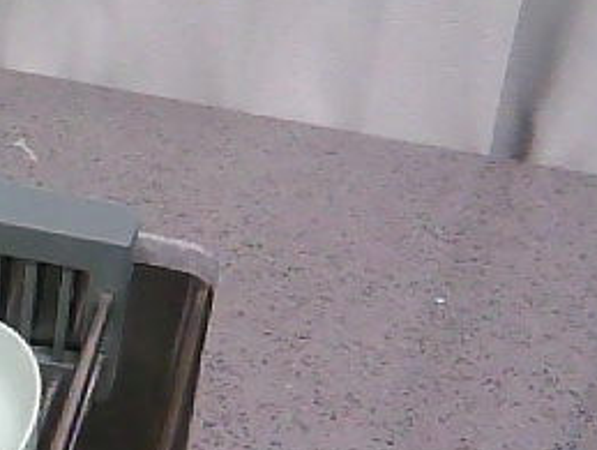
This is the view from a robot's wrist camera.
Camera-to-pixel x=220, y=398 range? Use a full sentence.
The z-distance from the camera to pixel x=220, y=398 is 41 centimetres.
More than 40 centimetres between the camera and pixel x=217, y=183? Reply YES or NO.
YES
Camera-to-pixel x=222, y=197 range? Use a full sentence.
The range from the camera to pixel x=222, y=197 is 57 centimetres.
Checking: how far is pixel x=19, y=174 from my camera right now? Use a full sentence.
Relative to the camera, pixel x=19, y=174 sits at a depth of 55 centimetres.
